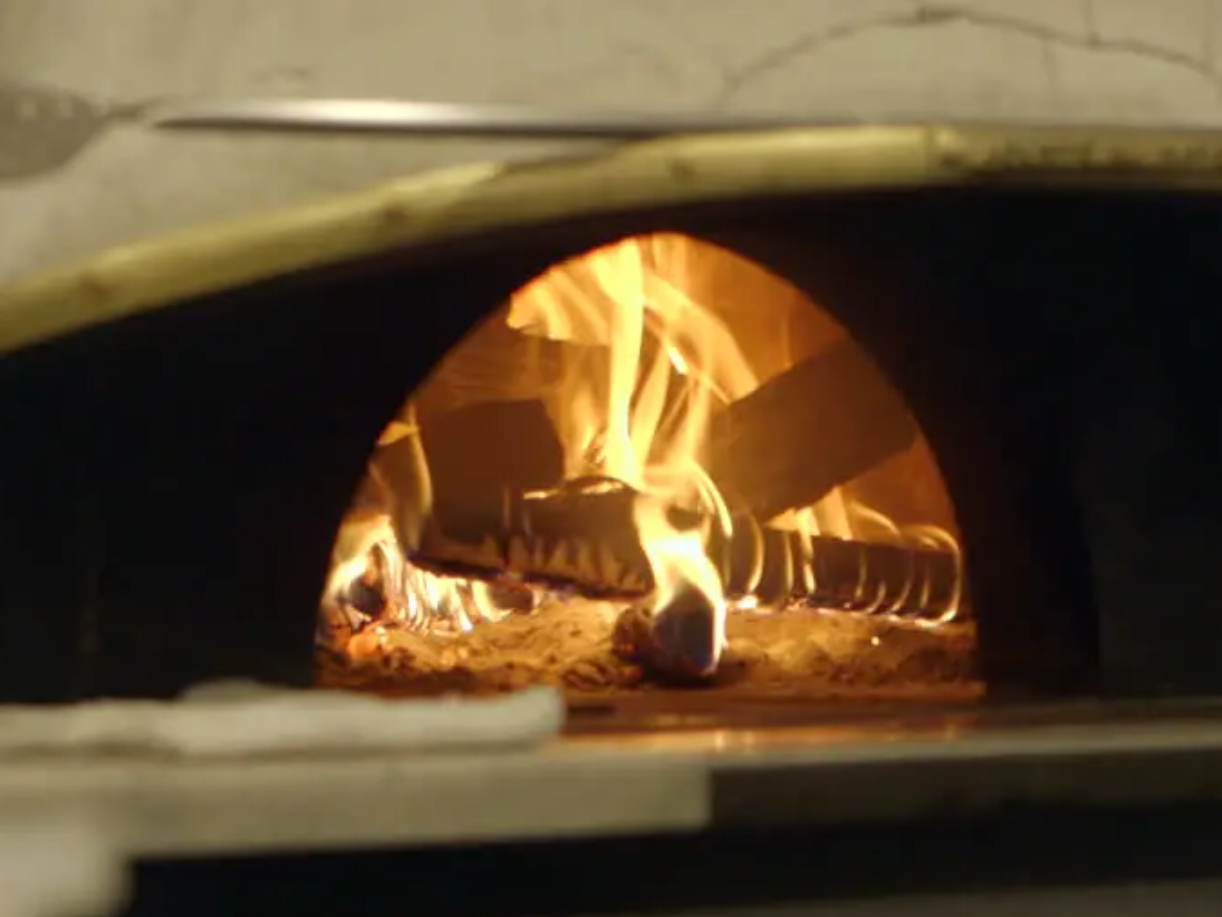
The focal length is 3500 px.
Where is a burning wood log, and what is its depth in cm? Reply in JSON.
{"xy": [740, 554], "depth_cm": 267.1}
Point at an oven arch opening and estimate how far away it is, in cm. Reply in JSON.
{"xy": [653, 501], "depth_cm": 260.6}
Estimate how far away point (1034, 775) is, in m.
1.94
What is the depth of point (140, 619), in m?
2.15
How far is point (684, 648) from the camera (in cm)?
255.3
